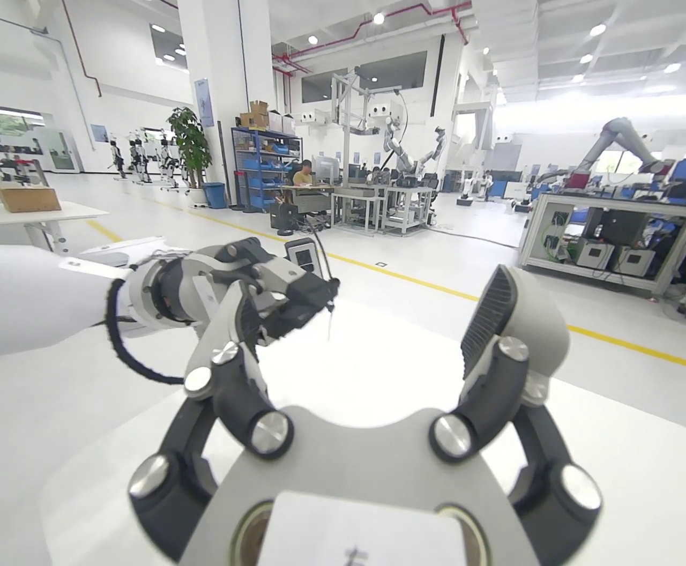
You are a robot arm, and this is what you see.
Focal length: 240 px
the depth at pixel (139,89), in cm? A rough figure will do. approximately 575 cm
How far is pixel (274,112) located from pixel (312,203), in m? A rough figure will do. approximately 1.90 m
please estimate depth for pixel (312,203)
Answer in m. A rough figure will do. approximately 4.18 m
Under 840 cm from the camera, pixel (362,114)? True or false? true
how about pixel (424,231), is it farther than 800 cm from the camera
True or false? false
